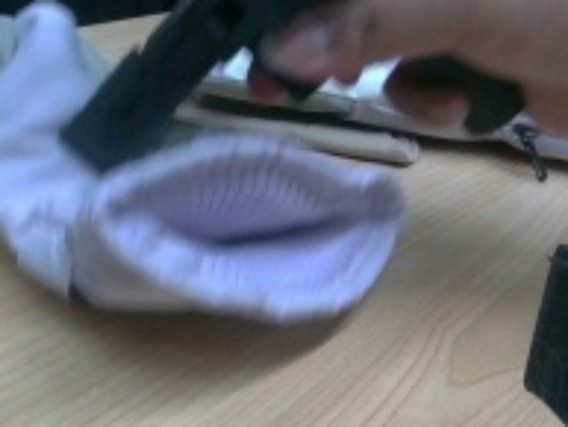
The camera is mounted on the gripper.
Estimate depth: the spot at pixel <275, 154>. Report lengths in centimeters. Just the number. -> 17.7
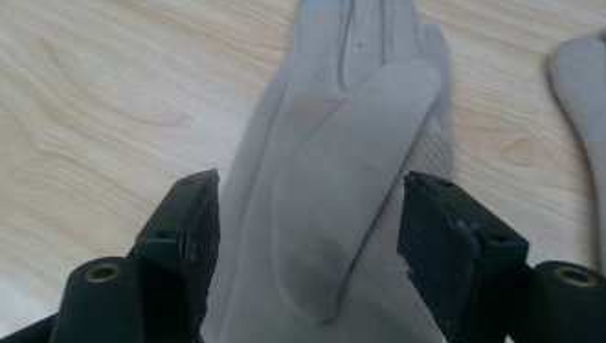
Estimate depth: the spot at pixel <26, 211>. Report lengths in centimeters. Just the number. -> 15.7
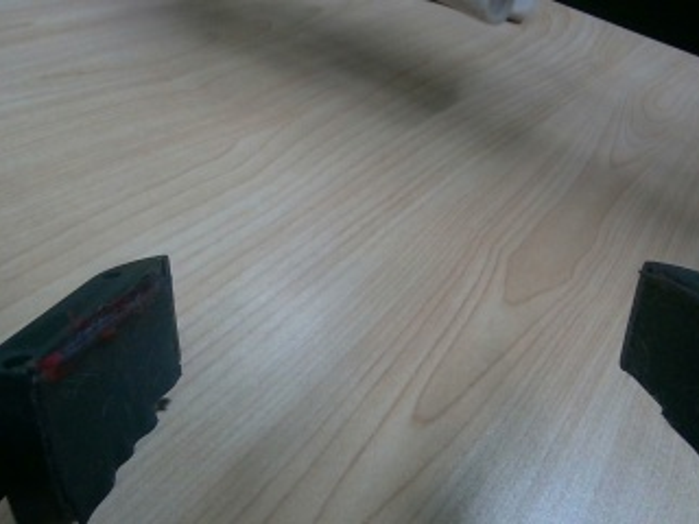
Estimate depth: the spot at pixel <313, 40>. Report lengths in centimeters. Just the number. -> 29.5
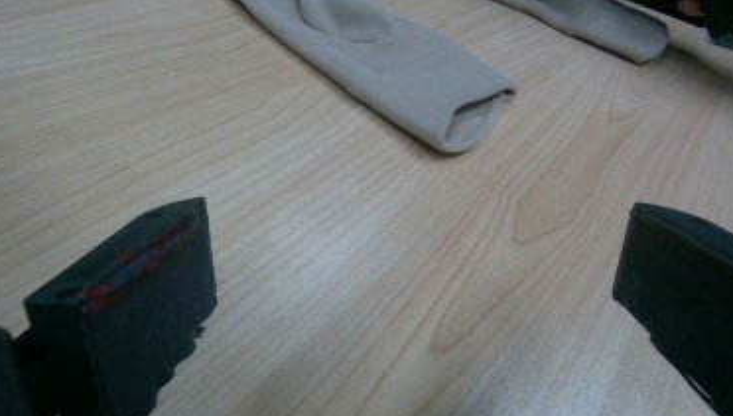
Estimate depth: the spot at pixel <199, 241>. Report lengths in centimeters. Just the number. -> 8.0
